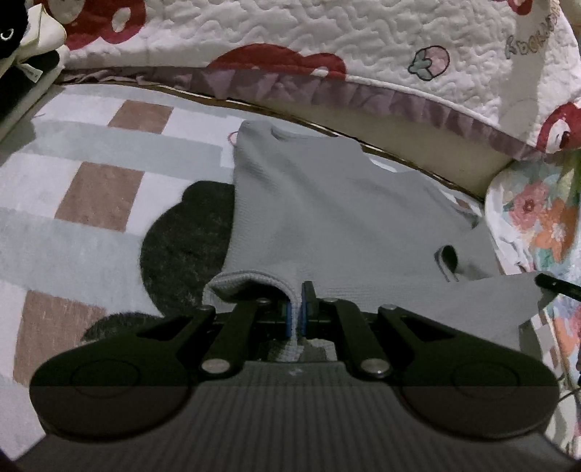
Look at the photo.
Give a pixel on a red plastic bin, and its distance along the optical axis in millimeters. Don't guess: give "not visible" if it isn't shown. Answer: not visible
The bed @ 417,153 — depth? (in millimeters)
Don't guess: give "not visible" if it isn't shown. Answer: The distance from the camera to the bed @ 417,153 is 473mm.
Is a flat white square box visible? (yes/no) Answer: no
